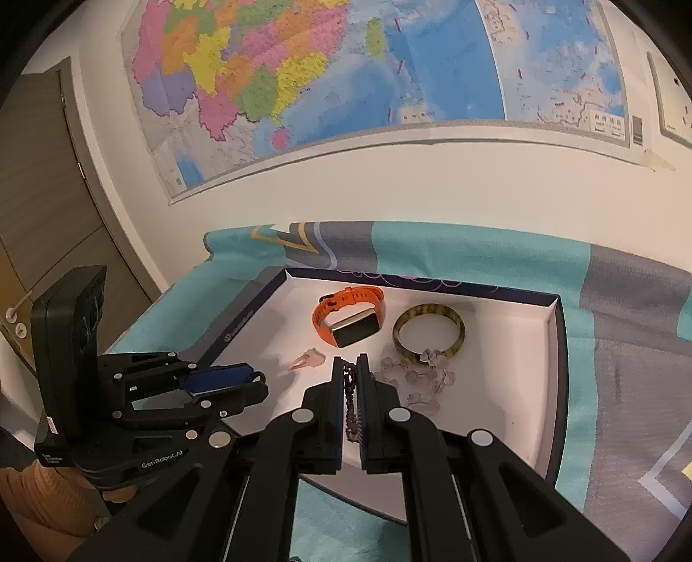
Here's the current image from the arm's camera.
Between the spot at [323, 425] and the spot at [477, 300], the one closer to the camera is the spot at [323, 425].
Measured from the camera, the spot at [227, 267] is 18 in away.
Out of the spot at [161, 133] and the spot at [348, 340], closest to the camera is the spot at [348, 340].
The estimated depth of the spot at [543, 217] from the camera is 8 in.
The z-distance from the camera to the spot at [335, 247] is 14 in.
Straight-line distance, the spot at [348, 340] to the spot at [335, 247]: 7 in.
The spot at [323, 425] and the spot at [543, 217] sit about 11 in from each other.
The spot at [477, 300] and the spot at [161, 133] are 28 in apart.
